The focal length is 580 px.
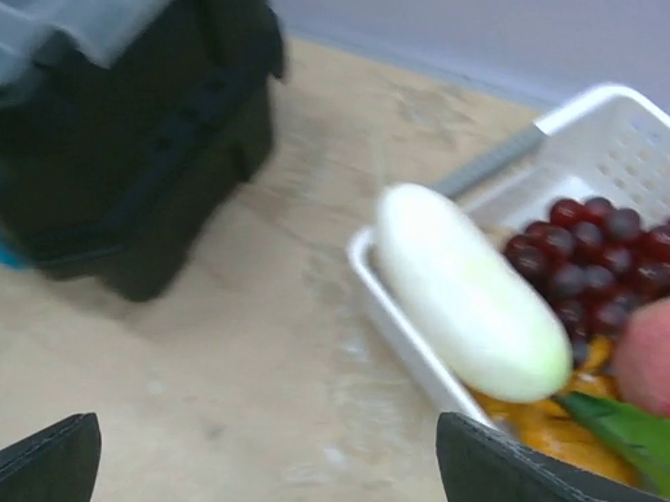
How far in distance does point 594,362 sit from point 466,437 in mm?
266

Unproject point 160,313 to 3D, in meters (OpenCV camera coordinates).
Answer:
(-0.126, 0.045, 0.405)

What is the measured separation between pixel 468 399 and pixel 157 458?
0.660 ft

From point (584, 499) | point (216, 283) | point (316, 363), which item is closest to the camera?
point (584, 499)

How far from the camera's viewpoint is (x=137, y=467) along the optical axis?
356mm

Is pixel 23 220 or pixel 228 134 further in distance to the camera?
pixel 228 134

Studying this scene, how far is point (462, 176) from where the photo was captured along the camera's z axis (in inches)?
13.92

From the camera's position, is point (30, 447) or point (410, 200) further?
point (410, 200)

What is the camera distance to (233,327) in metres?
0.400

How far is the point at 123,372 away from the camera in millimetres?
386

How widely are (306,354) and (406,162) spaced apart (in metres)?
0.172

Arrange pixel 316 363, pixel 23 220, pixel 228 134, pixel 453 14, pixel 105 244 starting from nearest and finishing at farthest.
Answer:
pixel 23 220 → pixel 105 244 → pixel 228 134 → pixel 316 363 → pixel 453 14

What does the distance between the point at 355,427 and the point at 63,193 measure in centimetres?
22.3

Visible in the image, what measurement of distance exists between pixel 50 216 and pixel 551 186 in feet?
1.104

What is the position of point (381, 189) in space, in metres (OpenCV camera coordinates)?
(0.033, -0.046, 0.451)

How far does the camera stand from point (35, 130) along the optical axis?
0.243m

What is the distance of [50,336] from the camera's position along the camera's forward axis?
39.8 cm

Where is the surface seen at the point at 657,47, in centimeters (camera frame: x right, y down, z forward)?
(21.8, -13.8, 42.7)

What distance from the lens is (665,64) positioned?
43.5 centimetres

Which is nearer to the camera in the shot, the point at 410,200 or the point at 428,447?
the point at 410,200

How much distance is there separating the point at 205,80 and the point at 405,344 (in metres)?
0.191

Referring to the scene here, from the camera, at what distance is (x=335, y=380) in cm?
38.2

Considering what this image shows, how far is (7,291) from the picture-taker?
41.5cm
